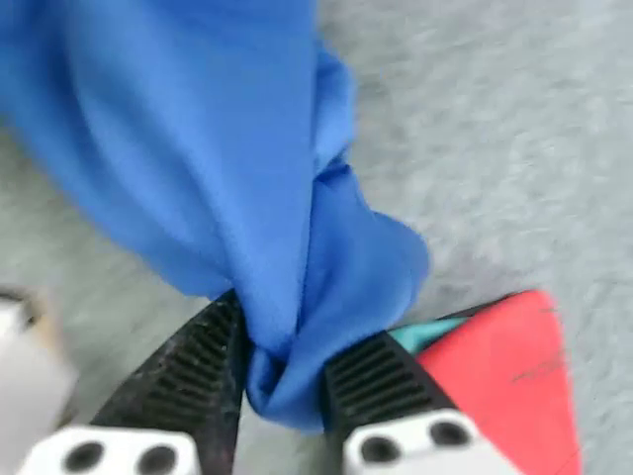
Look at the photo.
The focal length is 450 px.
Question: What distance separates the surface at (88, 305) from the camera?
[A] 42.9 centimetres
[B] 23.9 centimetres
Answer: B

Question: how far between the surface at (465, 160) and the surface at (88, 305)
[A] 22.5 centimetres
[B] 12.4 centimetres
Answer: A

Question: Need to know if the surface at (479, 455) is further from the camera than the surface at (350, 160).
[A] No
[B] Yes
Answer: A

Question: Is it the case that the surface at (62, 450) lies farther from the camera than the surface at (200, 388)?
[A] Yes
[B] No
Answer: B

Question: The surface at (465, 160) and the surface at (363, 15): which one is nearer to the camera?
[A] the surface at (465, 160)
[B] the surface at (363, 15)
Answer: B

